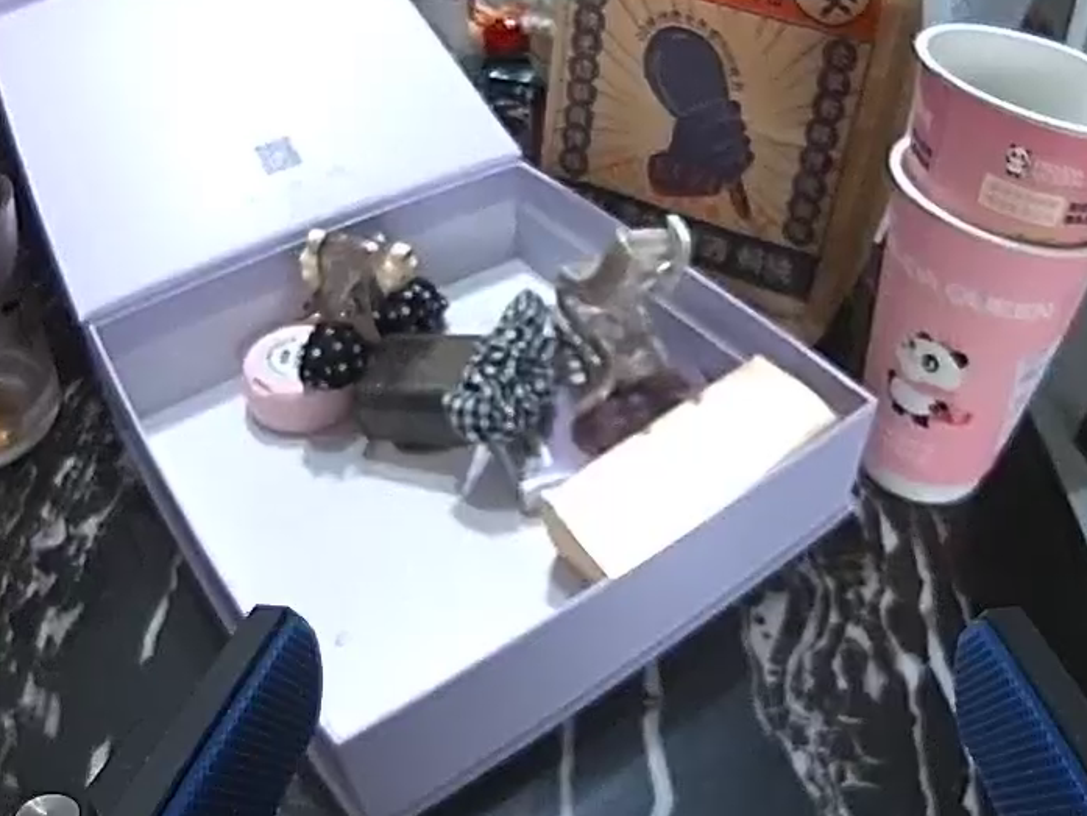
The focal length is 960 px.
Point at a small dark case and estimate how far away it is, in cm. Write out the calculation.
Pixel: (409, 389)
Opposite edges: (402, 450), (420, 336)
Span in pixels = sqrt((420 - 402)^2 + (450 - 336)^2) = 115 px
True span ≈ 4.6 cm
Depth = focal length * true span / span in pixels = 960 * 4.6 / 115 = 38.4 cm
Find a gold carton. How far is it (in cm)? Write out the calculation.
Pixel: (688, 475)
Opposite edges: (559, 551), (807, 386)
Span in pixels = sqrt((807 - 559)^2 + (551 - 386)^2) = 298 px
True span ≈ 10.6 cm
Depth = focal length * true span / span in pixels = 960 * 10.6 / 298 = 34.1 cm
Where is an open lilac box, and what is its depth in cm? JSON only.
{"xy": [502, 693], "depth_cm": 26.1}
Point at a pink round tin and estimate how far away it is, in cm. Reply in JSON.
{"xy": [284, 381], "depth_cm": 37.4}
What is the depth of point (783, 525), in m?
0.333
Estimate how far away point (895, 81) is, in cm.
37.9
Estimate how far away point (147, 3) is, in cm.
43.0
